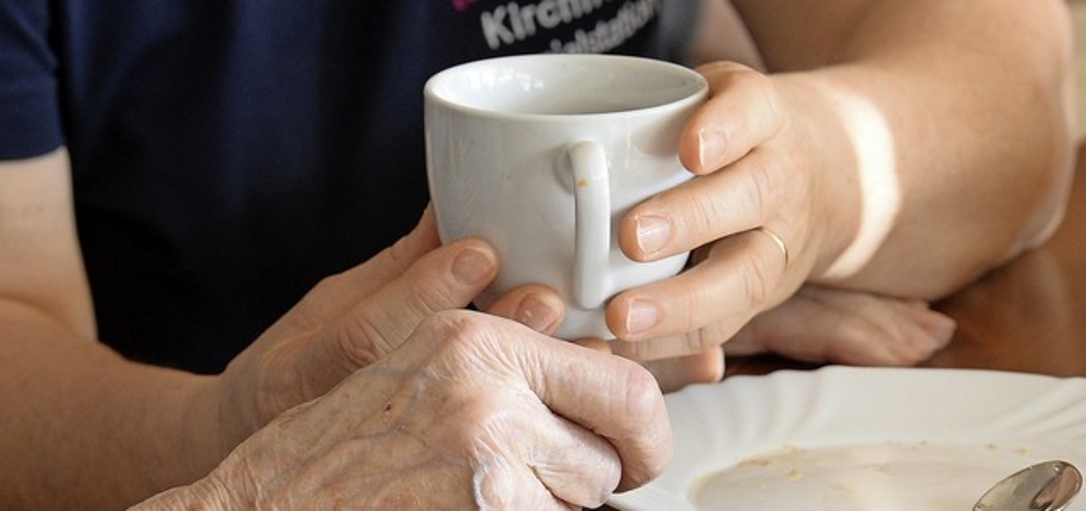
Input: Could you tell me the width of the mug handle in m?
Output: 0.010
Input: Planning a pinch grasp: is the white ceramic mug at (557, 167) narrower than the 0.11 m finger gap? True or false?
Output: true
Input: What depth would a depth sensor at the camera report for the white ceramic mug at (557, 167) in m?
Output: 0.650
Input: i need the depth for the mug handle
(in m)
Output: 0.655
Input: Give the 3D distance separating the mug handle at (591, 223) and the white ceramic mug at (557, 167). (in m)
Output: 0.019
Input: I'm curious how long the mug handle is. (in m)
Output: 0.048
